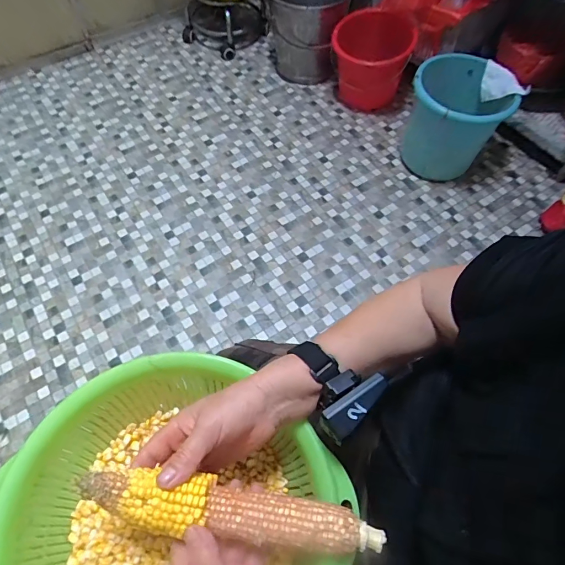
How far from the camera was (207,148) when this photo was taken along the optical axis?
1.423 metres

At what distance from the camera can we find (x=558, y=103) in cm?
129.8

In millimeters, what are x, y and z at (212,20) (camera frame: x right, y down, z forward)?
(-306, -1150, 1758)

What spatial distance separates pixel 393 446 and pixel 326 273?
2.436ft

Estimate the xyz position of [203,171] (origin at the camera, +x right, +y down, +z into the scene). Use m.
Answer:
(-0.271, -0.381, 1.374)

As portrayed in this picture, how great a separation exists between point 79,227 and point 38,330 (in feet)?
1.139

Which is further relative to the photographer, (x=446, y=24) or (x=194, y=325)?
(x=446, y=24)

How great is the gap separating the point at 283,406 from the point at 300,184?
3.453ft

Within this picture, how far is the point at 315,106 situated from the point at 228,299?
0.861 m

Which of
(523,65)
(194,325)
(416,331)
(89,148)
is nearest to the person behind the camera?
(416,331)

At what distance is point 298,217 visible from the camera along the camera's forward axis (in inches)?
50.13

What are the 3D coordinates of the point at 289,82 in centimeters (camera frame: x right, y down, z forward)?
(2.8, -80.5, 161.4)

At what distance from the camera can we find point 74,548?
417 millimetres

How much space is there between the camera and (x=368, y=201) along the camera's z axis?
129.6 cm

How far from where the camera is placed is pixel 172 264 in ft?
3.899

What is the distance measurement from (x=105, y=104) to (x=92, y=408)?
1449 millimetres

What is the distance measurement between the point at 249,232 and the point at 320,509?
0.979 m

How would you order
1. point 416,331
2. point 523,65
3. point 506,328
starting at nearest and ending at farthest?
1. point 506,328
2. point 416,331
3. point 523,65

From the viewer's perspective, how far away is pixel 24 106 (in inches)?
60.05

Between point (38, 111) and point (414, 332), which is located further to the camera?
point (38, 111)

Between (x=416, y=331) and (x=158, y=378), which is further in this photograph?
(x=158, y=378)

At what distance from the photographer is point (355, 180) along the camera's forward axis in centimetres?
133.7

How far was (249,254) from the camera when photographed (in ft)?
3.966
